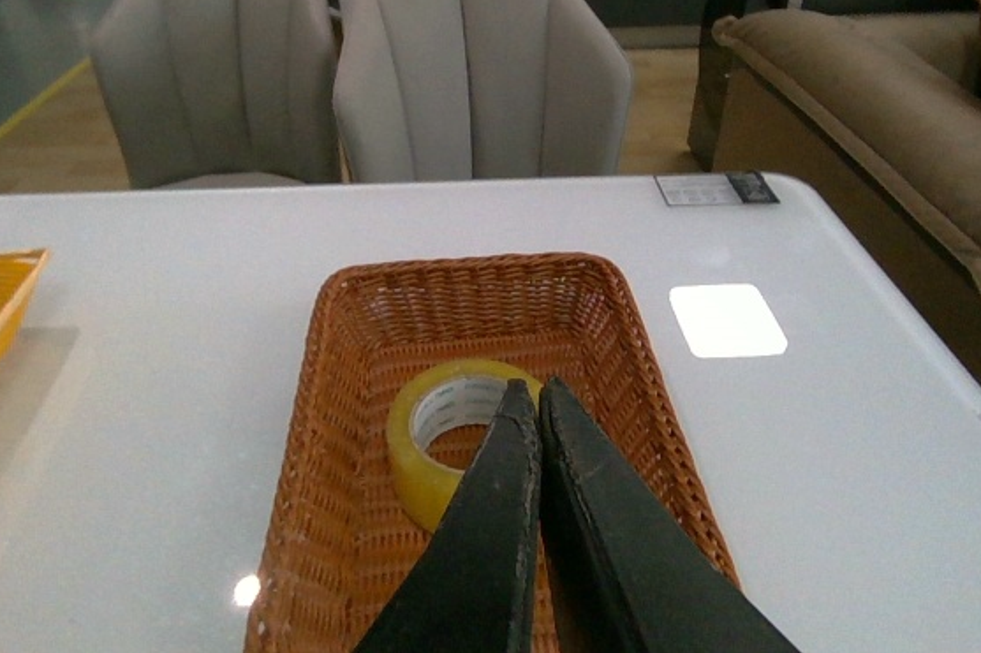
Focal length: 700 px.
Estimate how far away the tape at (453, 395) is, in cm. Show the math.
Real size ≈ 10.7 cm
Edges: (395, 488), (495, 363)
Size in the image = √((495 - 395)² + (488 - 363)²) = 160 px
Depth = focal length · real size / size in the image = 700 · 10.7 / 160 = 46.8 cm
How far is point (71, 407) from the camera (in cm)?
55.3
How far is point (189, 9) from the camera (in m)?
1.345
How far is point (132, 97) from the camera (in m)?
1.351
